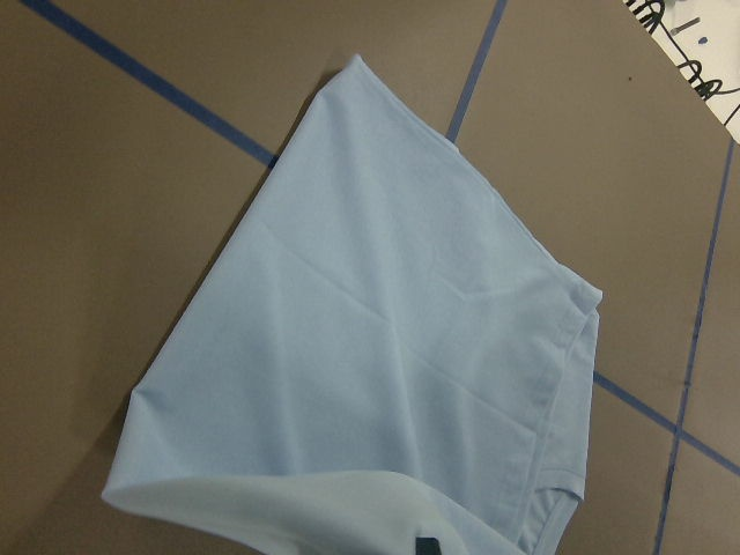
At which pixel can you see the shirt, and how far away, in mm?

(382, 346), 362 millimetres

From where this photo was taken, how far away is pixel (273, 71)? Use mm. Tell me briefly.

Estimated at 361 millimetres.

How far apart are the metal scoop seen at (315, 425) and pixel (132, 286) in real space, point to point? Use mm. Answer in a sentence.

This image doesn't seem to have a metal scoop in it.

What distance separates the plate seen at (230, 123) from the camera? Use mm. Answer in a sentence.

I can't see the plate here.

